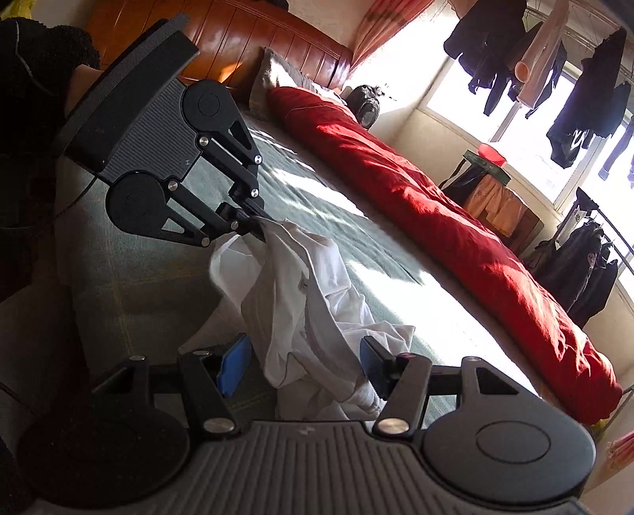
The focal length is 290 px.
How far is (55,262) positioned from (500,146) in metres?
2.843

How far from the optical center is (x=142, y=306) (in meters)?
0.264

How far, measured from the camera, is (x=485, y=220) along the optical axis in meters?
1.631

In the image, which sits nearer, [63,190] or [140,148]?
[140,148]

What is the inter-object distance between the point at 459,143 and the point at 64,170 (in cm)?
274.6

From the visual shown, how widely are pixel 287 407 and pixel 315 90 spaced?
1.651 m

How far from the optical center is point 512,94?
5.403 ft

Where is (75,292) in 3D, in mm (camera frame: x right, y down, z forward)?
(-242, 21, 240)

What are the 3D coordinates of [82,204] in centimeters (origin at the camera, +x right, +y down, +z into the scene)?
(-31.1, -9.5, 31.5)

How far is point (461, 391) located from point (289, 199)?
1.932 feet

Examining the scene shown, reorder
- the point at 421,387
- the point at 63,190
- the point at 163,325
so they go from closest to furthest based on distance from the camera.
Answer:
1. the point at 421,387
2. the point at 163,325
3. the point at 63,190

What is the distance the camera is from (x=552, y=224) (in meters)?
1.737

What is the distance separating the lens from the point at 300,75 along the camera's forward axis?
4.302 ft

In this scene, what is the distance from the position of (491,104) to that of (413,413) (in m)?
2.705

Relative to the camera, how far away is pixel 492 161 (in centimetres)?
157.8

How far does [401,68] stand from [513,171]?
1.277 m

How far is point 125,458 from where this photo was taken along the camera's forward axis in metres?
0.041

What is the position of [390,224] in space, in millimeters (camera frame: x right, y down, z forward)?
(245, -141, 838)

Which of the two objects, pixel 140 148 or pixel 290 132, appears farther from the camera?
pixel 290 132

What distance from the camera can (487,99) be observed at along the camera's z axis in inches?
70.77

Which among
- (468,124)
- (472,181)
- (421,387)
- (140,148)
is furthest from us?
(468,124)

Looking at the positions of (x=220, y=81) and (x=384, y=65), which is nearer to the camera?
(x=220, y=81)

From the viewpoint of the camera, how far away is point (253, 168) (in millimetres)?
220
